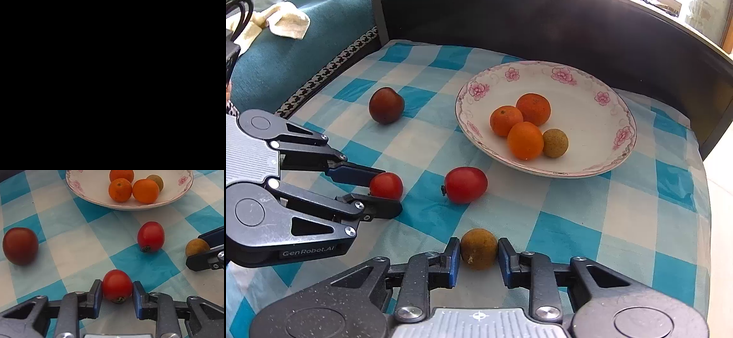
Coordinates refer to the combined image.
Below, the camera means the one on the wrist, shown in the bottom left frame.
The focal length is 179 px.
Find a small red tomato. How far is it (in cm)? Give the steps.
Position in the image: (117, 285)
Endpoints: (117, 269), (117, 303)
Size in pixels = 303 - 269 = 34 px
Physical size: about 2.8 cm
Distance from the camera = focal length * physical size / size in pixels = 179 * 2.8 / 34 = 14.7 cm
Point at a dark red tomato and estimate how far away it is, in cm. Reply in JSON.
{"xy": [20, 245], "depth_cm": 16.4}
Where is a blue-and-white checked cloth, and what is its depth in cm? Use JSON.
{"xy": [72, 230], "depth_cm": 21.5}
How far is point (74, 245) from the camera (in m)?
0.20
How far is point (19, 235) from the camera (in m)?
0.17
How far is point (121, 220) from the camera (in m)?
0.22
